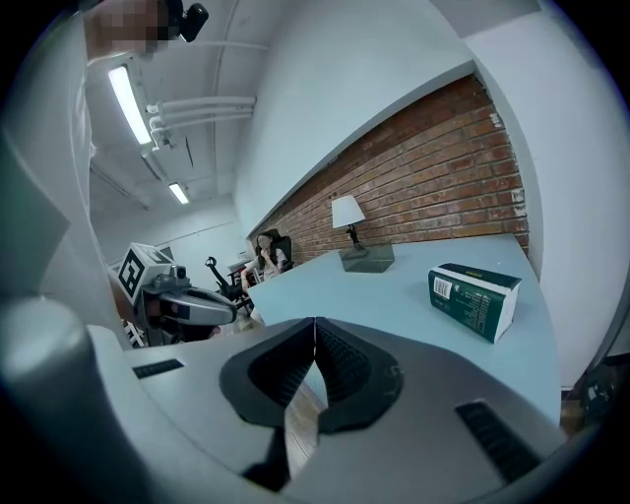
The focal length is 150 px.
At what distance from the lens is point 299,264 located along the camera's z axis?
6.975 feet

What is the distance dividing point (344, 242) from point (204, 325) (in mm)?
1143

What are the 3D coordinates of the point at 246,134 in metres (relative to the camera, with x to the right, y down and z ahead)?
(-1.103, -1.852, 1.907)

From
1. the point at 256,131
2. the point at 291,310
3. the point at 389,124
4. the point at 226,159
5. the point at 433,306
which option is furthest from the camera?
the point at 226,159

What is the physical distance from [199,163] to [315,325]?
413.1 cm

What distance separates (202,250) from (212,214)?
1249 millimetres

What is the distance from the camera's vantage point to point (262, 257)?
1749 millimetres

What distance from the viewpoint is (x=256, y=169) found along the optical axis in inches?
78.79

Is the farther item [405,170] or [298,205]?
[298,205]

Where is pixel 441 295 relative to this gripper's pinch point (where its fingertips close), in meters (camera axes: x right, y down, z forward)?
(0.240, 0.032, 0.116)

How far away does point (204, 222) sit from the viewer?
13.731 feet

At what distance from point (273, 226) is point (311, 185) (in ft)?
4.62

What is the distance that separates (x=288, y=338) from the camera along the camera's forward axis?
0.245ft

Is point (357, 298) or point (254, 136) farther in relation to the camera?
point (254, 136)

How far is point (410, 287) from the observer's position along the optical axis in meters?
0.37

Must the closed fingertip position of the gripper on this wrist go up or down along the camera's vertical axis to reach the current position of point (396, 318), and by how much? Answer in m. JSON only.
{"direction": "down", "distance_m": 0.095}

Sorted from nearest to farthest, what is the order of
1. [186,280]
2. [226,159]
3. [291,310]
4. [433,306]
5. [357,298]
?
1. [186,280]
2. [433,306]
3. [357,298]
4. [291,310]
5. [226,159]

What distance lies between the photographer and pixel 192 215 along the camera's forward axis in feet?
13.19

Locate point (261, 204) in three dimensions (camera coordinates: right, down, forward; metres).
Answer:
(-0.875, -0.742, 2.273)

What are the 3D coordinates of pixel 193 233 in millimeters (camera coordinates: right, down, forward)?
(-3910, -526, 3988)

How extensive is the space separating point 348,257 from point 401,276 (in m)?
0.24

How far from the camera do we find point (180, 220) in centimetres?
381.9

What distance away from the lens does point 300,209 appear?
5.270 ft

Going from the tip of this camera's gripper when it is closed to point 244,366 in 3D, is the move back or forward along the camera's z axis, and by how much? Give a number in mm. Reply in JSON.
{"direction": "back", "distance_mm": 59}

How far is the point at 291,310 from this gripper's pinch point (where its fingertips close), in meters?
0.41

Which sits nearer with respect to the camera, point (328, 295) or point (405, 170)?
point (328, 295)

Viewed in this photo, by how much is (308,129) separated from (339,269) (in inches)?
39.68
